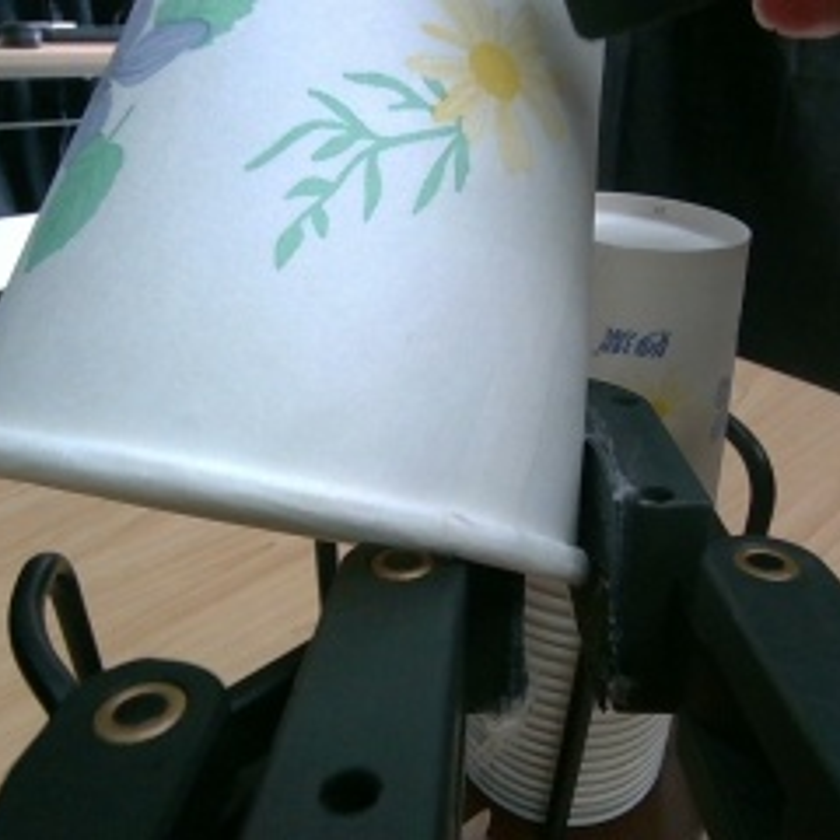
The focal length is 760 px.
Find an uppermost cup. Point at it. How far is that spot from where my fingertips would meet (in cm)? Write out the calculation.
Where the fingertips would meet: at (534, 471), depth ~ 11.4 cm
Uppermost cup: at (285, 358), depth ~ 7.4 cm
Ahead = object depth - fingertip depth = 7.4 - 11.4 = -4.0 cm
Right of the fingertips ~ -2.7 cm
Down from the fingertips ~ -1.4 cm
Total distance = sqrt(ahead**2 + right**2 + down**2) = sqrt((-4.0)**2 + (-2.7)**2 + (-1.4)**2) = 5.0 cm
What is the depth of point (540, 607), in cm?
19.5
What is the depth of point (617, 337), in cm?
16.5
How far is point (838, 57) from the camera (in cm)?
120.5
